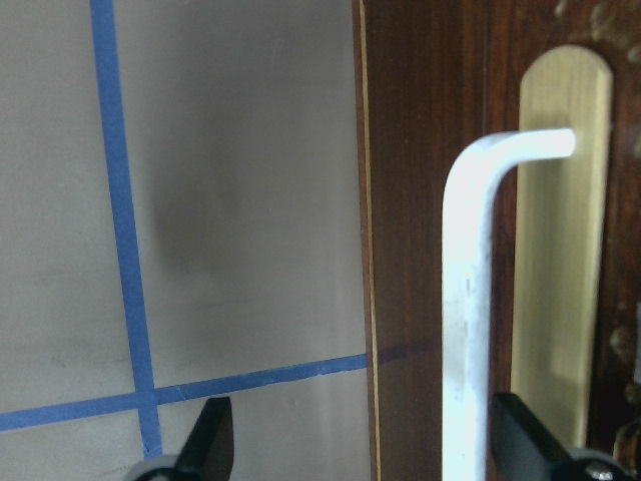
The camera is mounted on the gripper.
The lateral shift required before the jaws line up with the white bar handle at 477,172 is 28mm right.
